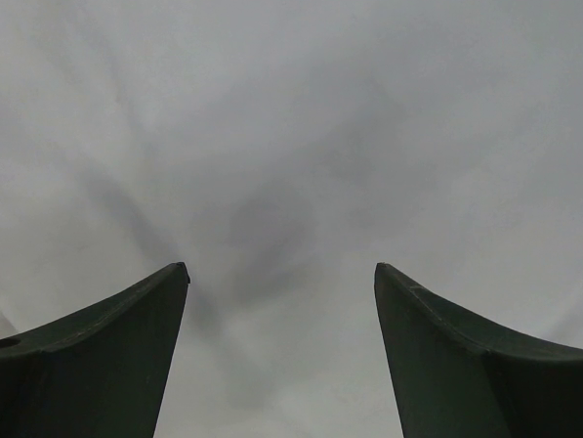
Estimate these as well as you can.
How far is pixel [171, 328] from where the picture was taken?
It's roughly 13.2 centimetres from the lens.
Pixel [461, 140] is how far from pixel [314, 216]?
Somewhere around 8.6 centimetres.
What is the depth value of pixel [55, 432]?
Estimated at 7.0 centimetres.
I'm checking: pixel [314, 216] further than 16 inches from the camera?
no
